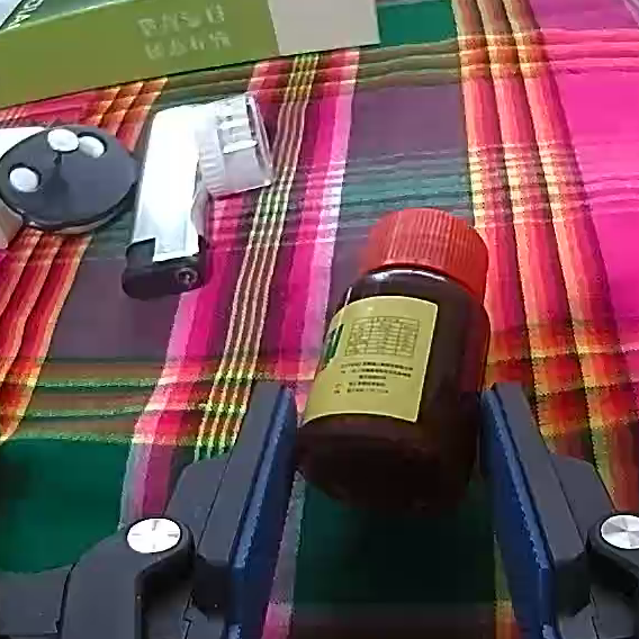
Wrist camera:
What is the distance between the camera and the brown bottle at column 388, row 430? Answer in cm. That's 10.6 cm.
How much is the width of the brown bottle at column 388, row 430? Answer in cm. About 2.9 cm across.
